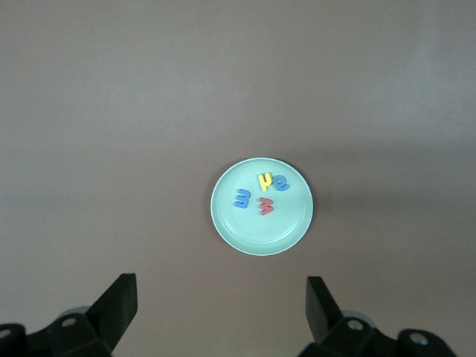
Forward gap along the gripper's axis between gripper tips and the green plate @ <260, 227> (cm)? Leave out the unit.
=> 42.1
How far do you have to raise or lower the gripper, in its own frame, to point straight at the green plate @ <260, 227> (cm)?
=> 6.8 down
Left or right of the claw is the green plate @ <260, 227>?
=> right
